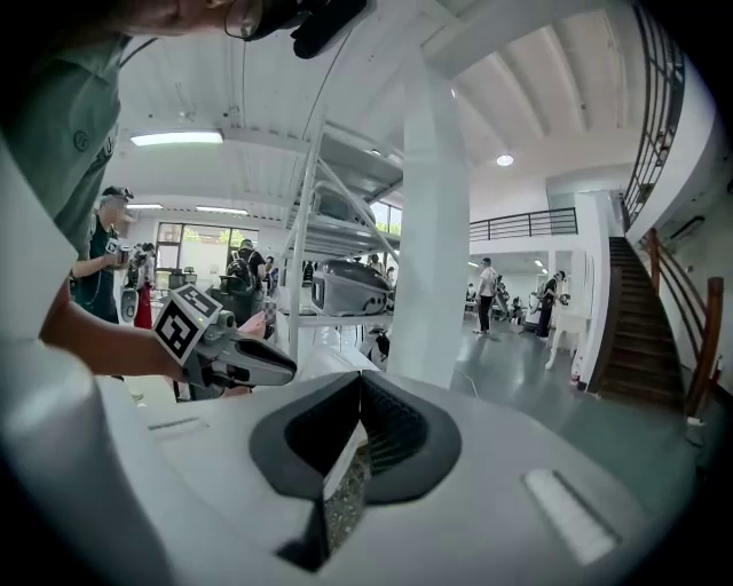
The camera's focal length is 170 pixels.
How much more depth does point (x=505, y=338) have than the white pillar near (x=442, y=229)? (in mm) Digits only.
2154
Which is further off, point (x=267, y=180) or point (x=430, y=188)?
point (x=267, y=180)
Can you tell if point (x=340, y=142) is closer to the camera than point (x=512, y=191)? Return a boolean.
true
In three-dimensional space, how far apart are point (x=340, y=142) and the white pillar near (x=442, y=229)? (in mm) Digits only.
652
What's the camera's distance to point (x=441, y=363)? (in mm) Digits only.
735
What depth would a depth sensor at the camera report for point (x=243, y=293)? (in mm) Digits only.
1625
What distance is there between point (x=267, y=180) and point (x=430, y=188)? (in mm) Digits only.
3415
